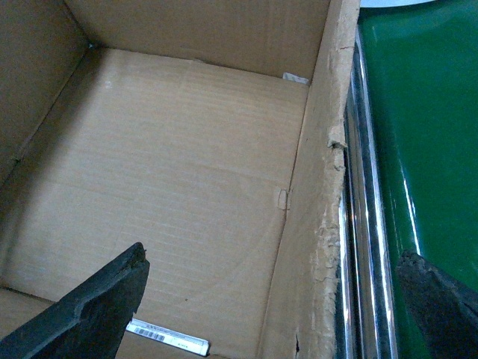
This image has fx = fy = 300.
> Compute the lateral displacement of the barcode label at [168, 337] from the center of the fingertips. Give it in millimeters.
73 mm to the left
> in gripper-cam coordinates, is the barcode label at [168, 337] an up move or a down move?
Down
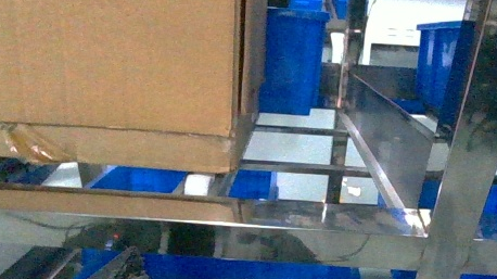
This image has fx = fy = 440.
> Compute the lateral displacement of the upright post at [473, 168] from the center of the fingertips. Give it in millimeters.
126 mm to the right
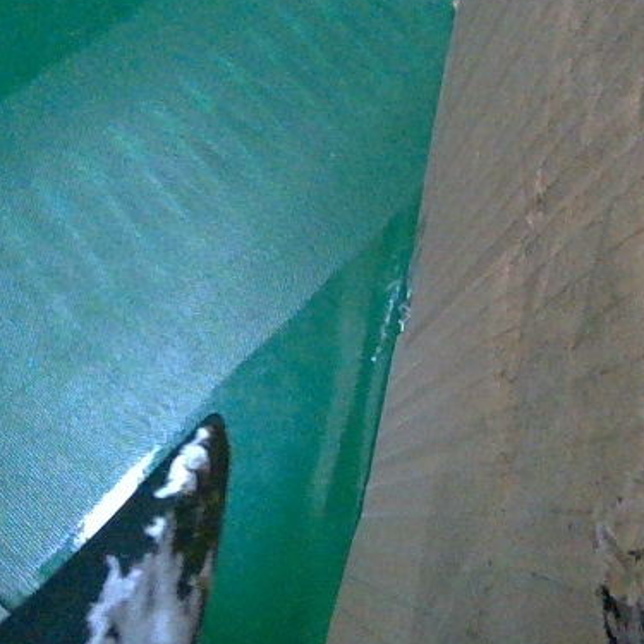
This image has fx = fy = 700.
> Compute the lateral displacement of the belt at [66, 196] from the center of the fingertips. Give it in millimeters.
129 mm to the left
